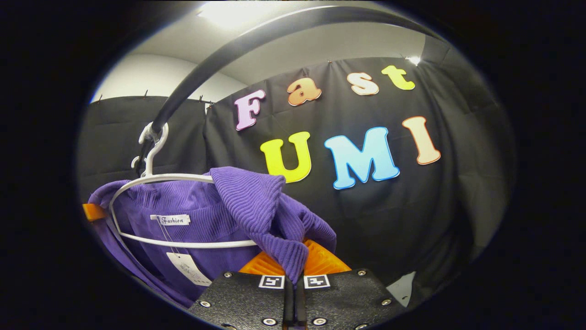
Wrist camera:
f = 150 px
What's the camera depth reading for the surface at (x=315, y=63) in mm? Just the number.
855
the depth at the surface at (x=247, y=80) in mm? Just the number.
2498
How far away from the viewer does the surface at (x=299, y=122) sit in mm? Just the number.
872
